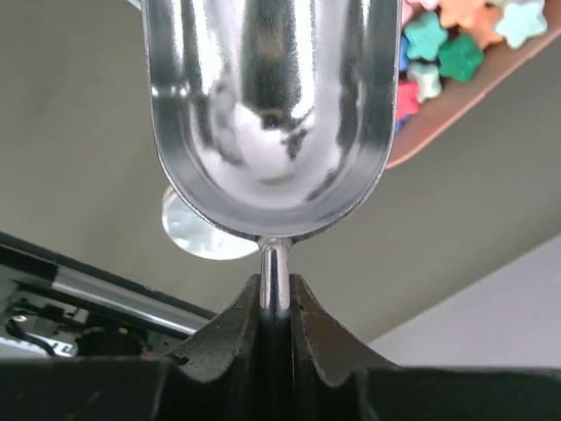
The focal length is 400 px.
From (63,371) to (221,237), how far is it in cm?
28.5

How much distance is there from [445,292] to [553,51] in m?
0.247

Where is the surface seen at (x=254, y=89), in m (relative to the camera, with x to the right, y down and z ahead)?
(-0.006, -0.029, 0.098)

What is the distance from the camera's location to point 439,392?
0.103ft

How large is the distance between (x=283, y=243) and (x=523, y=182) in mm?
278

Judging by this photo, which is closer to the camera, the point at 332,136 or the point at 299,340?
the point at 299,340

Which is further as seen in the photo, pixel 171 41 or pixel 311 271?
pixel 311 271

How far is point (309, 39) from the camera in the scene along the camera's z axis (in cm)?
9.4

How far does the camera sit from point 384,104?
105 millimetres

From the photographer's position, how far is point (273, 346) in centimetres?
8.6

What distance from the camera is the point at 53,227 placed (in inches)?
12.42

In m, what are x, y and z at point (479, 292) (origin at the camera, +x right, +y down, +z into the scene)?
(0.204, 0.083, 0.400)

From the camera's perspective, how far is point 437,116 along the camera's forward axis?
0.225m

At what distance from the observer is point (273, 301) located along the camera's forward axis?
0.350 feet

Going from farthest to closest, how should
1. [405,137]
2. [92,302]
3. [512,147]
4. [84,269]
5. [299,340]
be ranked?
1. [92,302]
2. [84,269]
3. [512,147]
4. [405,137]
5. [299,340]

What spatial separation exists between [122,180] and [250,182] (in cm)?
21.0

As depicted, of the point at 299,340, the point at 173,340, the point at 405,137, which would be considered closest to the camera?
the point at 299,340

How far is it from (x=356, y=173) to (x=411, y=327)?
387mm

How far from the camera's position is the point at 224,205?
0.108 m

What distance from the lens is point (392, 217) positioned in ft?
1.076

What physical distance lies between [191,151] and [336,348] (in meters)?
0.060

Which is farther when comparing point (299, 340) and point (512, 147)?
point (512, 147)

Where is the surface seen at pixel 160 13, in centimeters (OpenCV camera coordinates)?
(-2.8, -4.5, 9.3)
